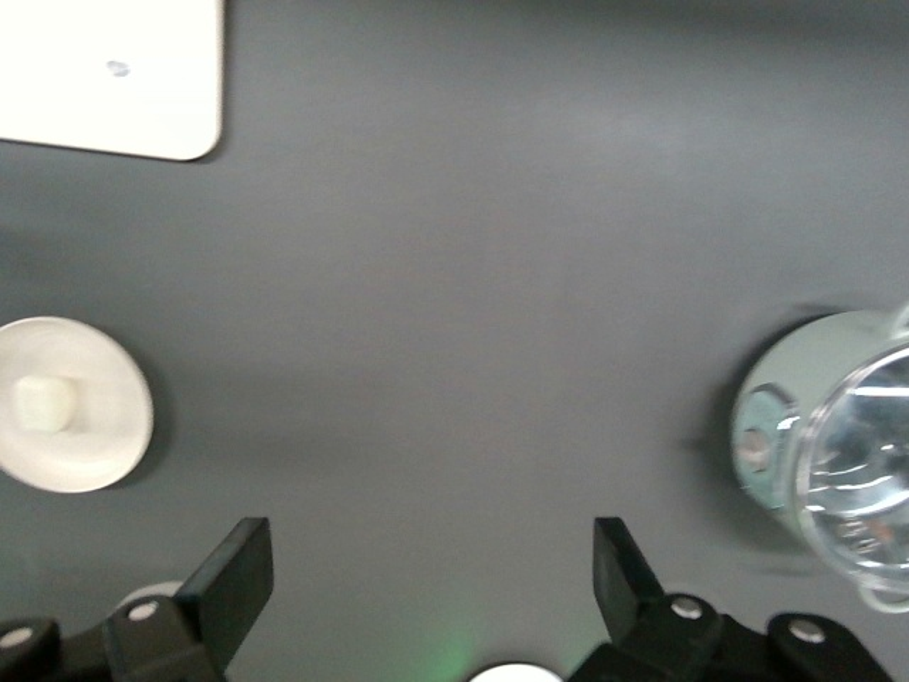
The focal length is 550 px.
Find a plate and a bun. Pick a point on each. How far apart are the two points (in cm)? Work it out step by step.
Plate: at (112, 445), depth ≈ 61.1 cm
Bun: at (43, 402), depth ≈ 56.1 cm
Gap across the image ≈ 6.7 cm
Depth gap = 61.1 − 56.1 = 5.0 cm
Total distance = √(gap across the image² + depth gap²) = √(6.7² + 5.0²) = 8.4 cm
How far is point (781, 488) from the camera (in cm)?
50.1
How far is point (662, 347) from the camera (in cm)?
59.2
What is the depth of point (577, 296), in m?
0.58
